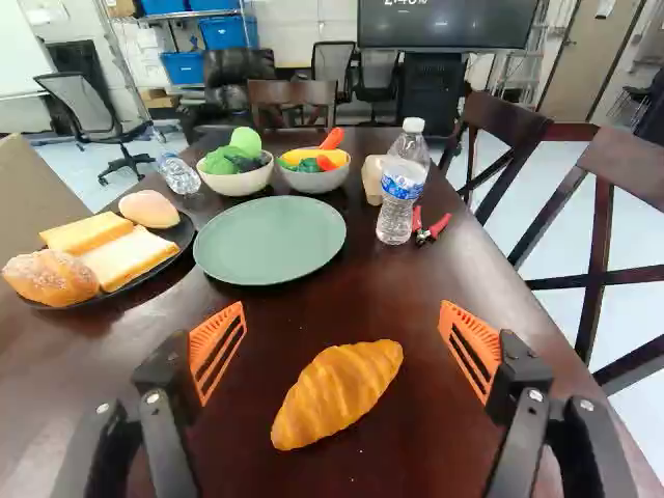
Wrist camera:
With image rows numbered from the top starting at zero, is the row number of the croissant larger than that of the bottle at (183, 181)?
yes
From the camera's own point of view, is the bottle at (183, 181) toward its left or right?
left
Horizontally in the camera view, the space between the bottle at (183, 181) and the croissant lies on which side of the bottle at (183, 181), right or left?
right
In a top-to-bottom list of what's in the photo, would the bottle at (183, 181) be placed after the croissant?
no
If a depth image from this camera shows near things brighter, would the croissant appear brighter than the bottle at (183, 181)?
yes
